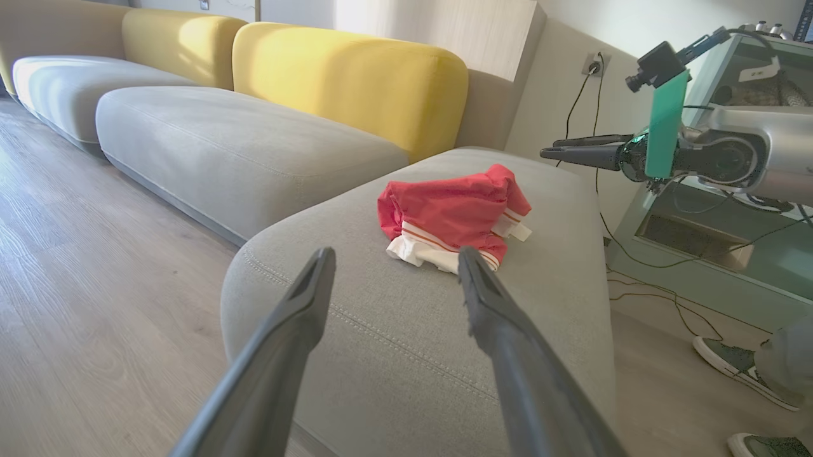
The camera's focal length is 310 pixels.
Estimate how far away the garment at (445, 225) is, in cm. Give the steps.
True size ≈ 20.8 cm
Edge pixels: (387, 235), (528, 211)
Size in pixels = sqrt((528 - 387)^2 + (235 - 211)^2) = 143 px
Distance = focal length * true size / size in pixels = 310 * 20.8 / 143 = 45.1 cm
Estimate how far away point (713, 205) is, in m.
1.052
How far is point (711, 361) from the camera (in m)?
0.838
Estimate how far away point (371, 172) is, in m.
0.917
